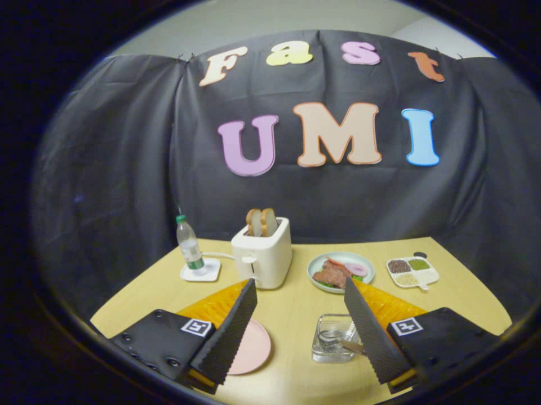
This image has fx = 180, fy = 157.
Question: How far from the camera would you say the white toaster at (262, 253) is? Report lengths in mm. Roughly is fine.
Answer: 440 mm.

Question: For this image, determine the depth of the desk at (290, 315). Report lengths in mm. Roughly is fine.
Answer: 365 mm.

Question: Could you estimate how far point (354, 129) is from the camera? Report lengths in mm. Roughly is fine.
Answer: 649 mm.

